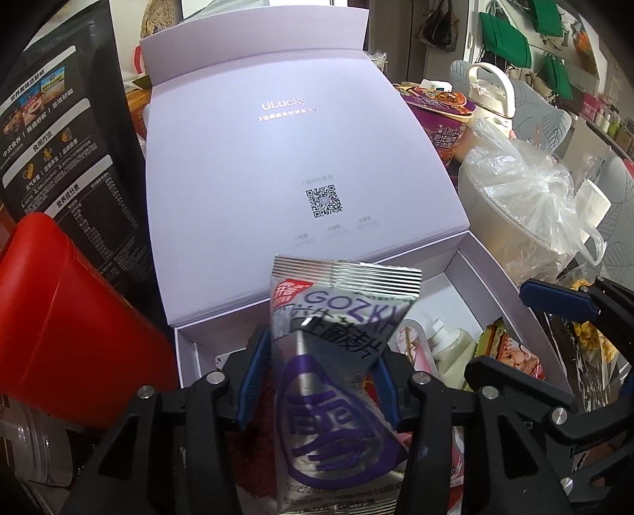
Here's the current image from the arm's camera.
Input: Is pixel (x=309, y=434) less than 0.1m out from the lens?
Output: yes
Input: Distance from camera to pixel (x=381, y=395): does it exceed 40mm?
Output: yes
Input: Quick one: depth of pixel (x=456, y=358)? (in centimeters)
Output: I'd estimate 13.9cm.
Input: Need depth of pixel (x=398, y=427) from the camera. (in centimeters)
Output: Depth: 6.0cm.
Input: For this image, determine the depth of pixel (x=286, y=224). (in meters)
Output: I'd say 0.139m.
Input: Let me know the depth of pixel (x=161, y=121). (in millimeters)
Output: Maybe 137mm.
